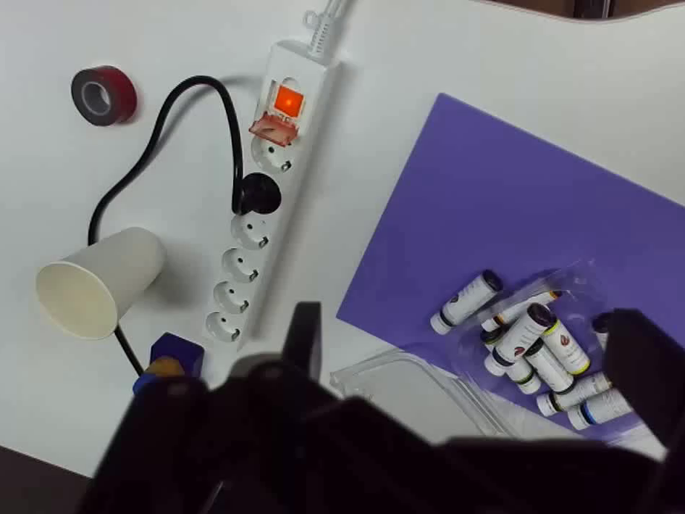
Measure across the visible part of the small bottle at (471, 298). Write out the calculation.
Actual size ≈ 8.3 cm
Endpoints: (434, 330), (497, 276)
Size in pixels = √((497 − 434)² + (330 − 276)²) = 83 px
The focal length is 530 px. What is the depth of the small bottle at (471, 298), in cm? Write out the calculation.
Distance = focal length × actual size / size in pixels = 530 × 8.3 / 83 = 53.0 cm
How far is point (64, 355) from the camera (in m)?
0.719
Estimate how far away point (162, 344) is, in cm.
63.4
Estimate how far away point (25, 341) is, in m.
0.724
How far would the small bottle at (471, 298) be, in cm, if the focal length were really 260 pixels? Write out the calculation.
Distance = focal length × actual size / size in pixels = 260 × 8.3 / 83 = 26.0 cm
